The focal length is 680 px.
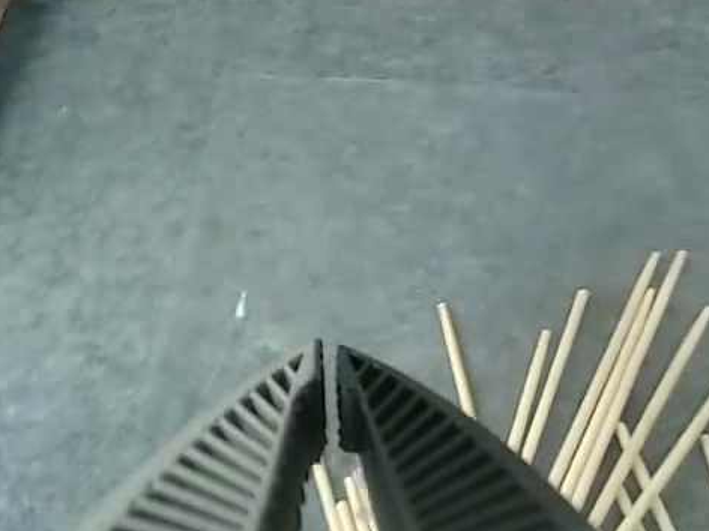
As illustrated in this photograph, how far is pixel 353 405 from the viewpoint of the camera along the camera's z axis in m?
0.120

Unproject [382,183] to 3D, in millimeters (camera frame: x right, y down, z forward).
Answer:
(16, -47, 389)

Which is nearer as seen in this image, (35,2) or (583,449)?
(583,449)

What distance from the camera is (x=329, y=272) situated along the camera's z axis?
37.0 cm

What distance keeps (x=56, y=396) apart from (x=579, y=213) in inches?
11.57

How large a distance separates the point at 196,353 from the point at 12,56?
0.250 metres

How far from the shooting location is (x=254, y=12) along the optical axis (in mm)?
449

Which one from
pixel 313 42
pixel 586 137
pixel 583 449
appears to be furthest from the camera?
pixel 313 42

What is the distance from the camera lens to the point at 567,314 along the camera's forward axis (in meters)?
0.348

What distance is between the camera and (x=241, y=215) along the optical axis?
0.389 m

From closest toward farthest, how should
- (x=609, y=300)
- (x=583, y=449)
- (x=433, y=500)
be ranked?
(x=433, y=500) < (x=583, y=449) < (x=609, y=300)

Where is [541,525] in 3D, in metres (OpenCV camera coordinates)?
(0.023, 0.032, 0.084)

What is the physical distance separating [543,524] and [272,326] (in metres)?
0.285

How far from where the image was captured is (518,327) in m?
0.348

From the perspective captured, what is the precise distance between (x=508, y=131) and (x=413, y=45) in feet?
0.282

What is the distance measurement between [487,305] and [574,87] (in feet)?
0.493

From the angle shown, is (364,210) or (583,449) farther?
(364,210)

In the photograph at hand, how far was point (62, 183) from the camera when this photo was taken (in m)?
0.410

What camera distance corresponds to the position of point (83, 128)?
0.424 m

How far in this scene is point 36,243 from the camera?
1.296 feet

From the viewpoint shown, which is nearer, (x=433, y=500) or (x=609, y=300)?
(x=433, y=500)

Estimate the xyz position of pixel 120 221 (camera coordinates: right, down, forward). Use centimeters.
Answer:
(-13.4, -2.6, 39.6)

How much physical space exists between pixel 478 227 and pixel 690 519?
0.173 metres
